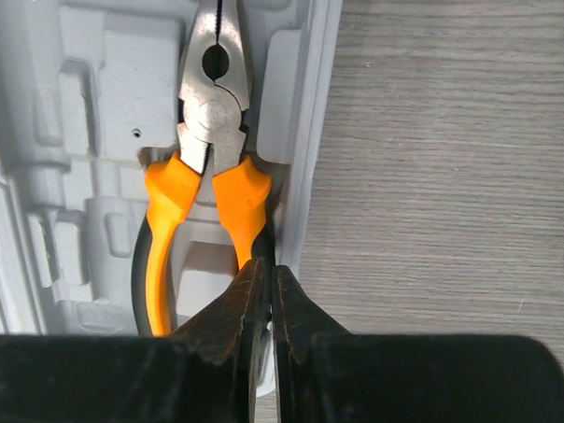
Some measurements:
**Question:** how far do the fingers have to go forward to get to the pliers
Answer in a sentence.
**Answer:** The remaining forward travel before the fingers are even with the pliers is 0.043 m.

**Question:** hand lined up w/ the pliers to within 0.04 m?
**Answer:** No

